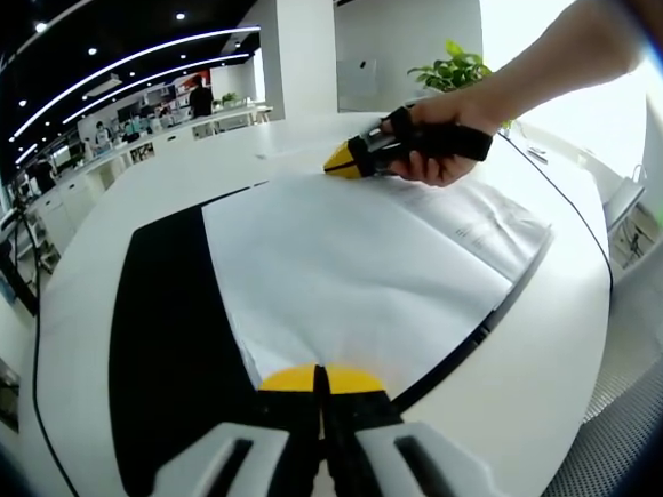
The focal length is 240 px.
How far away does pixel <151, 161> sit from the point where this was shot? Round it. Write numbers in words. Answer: Sixty-three centimetres.
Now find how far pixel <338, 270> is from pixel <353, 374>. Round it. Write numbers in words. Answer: Nine centimetres.
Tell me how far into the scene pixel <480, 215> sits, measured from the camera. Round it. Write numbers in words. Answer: Twenty-three centimetres.
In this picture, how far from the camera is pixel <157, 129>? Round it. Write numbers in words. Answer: Two hundred seventeen centimetres.
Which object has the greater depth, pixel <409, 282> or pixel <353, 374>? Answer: Pixel <409, 282>.
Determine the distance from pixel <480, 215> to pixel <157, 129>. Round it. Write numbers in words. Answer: Three hundred thirty-eight centimetres.
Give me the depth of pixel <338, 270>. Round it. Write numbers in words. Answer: Eighteen centimetres.
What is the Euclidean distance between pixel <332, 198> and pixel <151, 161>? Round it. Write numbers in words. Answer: Seventy-six centimetres.
